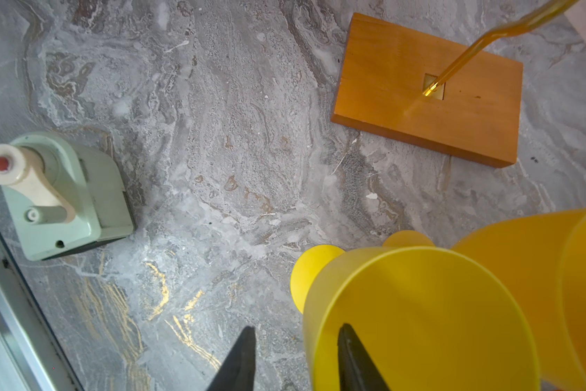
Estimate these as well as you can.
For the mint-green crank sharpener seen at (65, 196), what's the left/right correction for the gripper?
17.0 cm left.
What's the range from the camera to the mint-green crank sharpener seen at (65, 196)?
~17.1 cm.
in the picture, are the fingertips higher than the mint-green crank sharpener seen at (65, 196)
No.
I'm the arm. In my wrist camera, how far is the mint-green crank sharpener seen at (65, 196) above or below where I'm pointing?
1.8 cm up.
